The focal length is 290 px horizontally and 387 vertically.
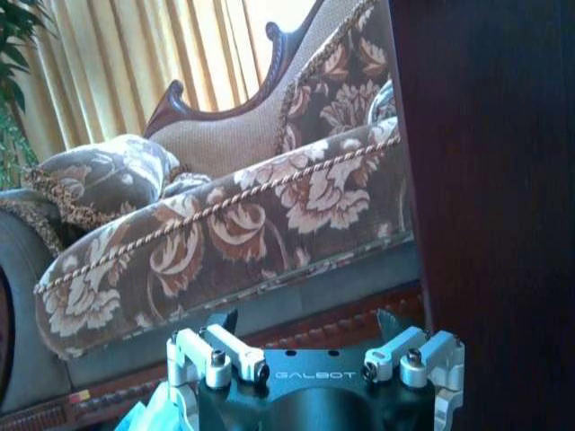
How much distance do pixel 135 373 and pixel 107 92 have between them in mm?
1991

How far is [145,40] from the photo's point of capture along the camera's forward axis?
2.139 meters

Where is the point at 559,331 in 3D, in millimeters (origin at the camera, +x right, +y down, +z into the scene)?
(343, 106, 370)

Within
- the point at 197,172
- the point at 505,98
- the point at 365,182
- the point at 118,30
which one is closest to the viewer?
the point at 505,98

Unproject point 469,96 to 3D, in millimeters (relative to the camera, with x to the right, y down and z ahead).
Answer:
(208, -109, 337)

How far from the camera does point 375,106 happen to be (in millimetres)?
866

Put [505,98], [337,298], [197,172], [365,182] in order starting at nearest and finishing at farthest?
[505,98], [365,182], [337,298], [197,172]

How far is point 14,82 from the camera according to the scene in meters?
1.738

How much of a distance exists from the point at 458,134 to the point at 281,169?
0.404m

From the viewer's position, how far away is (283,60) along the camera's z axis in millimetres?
1606

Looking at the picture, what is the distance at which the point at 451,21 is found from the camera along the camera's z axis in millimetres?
328

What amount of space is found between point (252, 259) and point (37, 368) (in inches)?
26.22

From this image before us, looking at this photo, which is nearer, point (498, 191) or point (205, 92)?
point (498, 191)

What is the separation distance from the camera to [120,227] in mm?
719

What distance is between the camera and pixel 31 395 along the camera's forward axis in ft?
2.650

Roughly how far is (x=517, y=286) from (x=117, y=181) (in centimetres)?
97.8

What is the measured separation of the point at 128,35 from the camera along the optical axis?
6.972 feet

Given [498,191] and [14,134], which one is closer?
[498,191]

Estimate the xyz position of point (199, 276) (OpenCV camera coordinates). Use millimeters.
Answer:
(-211, 95, 672)

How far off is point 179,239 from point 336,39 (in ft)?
3.286

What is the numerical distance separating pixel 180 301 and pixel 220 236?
0.150 metres

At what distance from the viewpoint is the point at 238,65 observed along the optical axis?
217.5 centimetres
